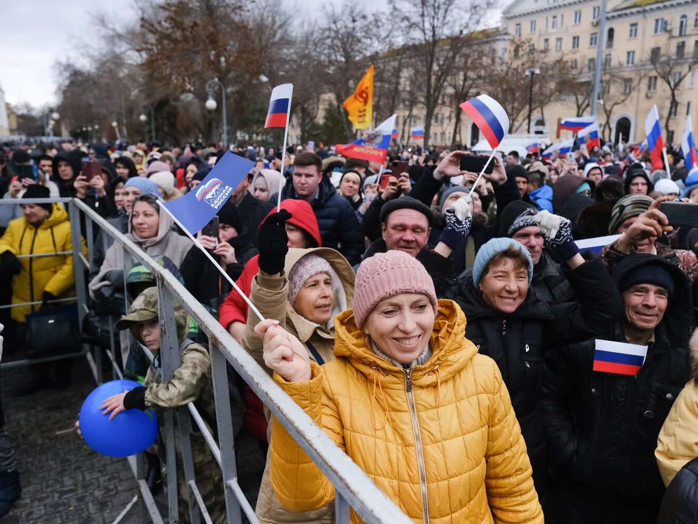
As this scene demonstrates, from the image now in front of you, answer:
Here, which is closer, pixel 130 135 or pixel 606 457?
pixel 606 457

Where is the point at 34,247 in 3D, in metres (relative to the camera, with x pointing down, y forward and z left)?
(-0.13, 4.92, 2.87)

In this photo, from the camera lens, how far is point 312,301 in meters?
2.45

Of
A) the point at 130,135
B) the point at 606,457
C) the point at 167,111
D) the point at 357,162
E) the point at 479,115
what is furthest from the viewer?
the point at 130,135

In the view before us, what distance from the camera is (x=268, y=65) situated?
3220 centimetres

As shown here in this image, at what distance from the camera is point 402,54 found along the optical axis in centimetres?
3054

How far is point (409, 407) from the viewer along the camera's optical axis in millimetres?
1751

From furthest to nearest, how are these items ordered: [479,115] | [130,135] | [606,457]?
[130,135]
[479,115]
[606,457]

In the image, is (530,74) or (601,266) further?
(530,74)

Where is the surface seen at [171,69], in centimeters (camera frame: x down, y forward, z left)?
(-1012, 2826, 936)

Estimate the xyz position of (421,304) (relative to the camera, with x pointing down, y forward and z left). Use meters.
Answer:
(0.15, 1.87, -0.25)

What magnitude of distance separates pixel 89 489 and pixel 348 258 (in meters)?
2.76

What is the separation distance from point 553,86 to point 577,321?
46.0m

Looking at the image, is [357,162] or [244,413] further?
[357,162]

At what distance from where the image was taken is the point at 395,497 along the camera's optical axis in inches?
67.2

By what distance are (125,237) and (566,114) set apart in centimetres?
6481

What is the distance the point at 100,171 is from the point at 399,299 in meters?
5.72

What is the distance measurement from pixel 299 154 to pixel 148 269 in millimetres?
2823

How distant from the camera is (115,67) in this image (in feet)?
136

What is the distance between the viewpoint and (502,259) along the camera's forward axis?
262 cm

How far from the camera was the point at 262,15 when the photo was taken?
3330 centimetres

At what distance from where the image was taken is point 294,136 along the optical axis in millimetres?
61725

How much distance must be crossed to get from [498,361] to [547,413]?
1.46 feet
